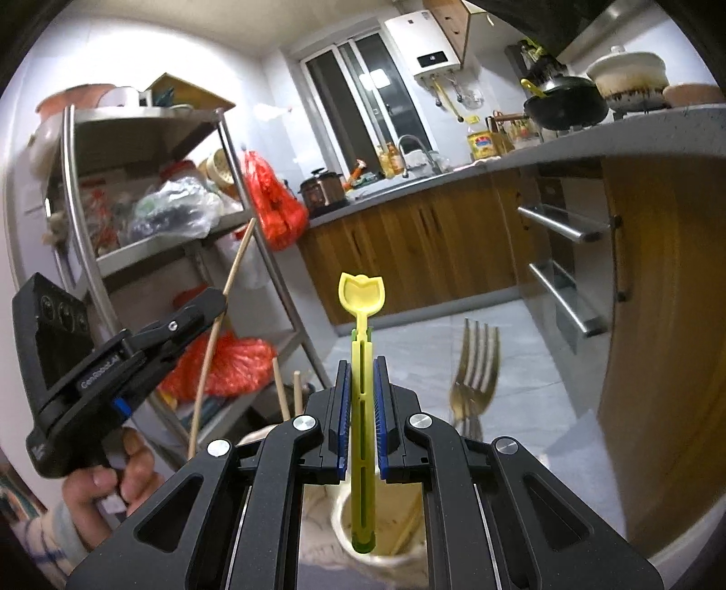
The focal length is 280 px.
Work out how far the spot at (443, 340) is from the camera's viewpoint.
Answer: 1.39 m
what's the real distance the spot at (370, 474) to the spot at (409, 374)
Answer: 1.20 m
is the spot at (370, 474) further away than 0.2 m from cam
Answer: nope
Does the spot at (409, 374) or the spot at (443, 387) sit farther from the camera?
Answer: the spot at (409, 374)
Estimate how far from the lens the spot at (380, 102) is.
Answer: 1.77 m
